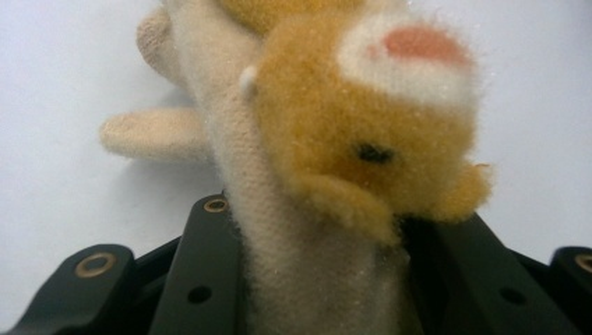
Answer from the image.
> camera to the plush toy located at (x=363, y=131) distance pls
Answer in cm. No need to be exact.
5cm.
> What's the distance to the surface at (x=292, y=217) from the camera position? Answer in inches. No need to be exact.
3in.
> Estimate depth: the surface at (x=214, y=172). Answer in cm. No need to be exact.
13cm.
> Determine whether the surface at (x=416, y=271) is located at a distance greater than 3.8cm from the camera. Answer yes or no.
Yes.
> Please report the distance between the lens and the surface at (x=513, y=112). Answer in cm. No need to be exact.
15cm.
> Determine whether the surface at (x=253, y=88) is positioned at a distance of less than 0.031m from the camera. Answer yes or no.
No.
